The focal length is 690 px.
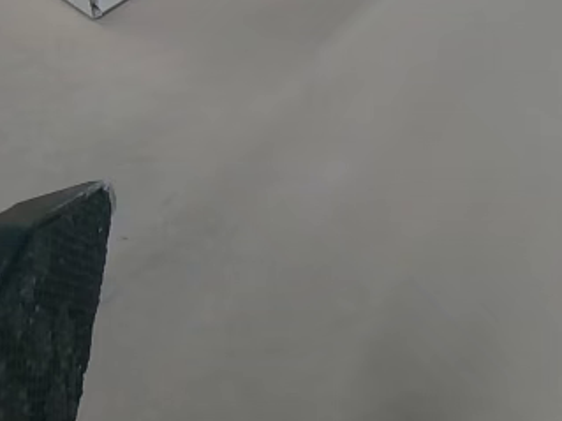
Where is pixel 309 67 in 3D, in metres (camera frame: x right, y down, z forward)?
(0.009, -0.047, 0.226)

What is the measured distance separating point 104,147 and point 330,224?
68 mm

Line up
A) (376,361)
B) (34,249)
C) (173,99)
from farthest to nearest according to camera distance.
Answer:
(173,99) > (376,361) > (34,249)

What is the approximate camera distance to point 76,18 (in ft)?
0.735

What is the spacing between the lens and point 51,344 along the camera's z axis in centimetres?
7.7

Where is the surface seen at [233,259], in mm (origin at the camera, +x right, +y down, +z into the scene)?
(-12, 12, 181)

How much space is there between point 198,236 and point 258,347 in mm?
35

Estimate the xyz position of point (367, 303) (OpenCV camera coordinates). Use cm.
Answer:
(2.2, 2.3, 17.6)

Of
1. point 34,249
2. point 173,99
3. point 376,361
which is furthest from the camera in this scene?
point 173,99

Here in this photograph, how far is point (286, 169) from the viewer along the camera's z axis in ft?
0.659

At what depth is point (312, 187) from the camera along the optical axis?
0.198 m

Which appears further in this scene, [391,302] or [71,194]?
[391,302]

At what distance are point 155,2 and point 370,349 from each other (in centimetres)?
13.9

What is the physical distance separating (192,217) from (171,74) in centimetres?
5.4

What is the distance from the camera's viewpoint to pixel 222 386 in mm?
157

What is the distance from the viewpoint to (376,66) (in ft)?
0.758

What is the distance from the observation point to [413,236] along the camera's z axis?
18.9 cm

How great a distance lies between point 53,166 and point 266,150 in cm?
6.0

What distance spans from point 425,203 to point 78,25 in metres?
0.125

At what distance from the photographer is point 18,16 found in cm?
22.1

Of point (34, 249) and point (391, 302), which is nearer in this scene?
point (34, 249)

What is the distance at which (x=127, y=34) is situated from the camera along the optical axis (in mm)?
223
